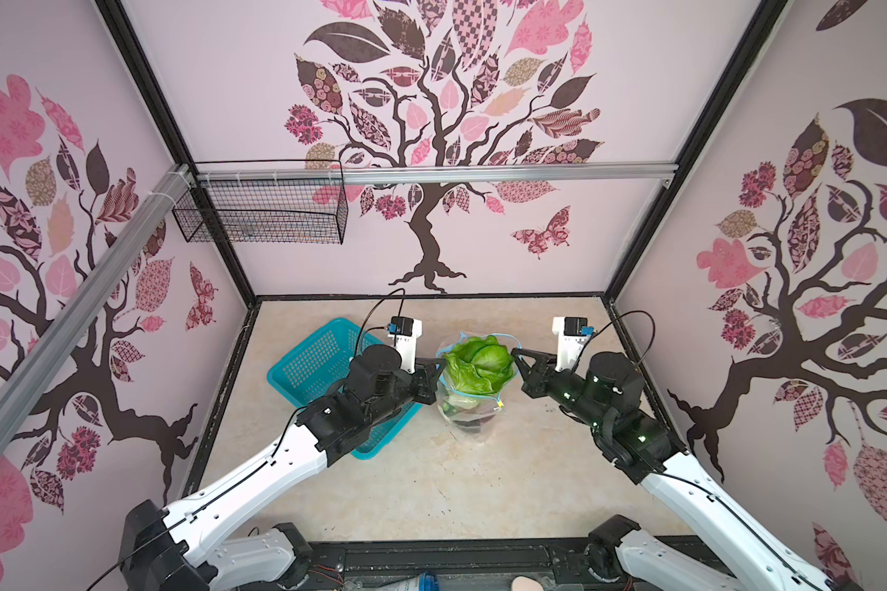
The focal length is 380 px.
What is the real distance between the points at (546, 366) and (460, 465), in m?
0.403
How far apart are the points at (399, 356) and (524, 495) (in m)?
0.524
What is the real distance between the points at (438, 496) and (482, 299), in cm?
63.3
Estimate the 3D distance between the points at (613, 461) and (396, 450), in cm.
51.8
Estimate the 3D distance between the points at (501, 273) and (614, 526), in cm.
77.2
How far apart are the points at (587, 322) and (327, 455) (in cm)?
45.1
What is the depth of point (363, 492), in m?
0.856
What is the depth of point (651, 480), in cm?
50.0
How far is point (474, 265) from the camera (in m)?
1.214
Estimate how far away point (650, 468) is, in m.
0.493
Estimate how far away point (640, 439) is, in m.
0.519
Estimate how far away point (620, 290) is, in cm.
122.7
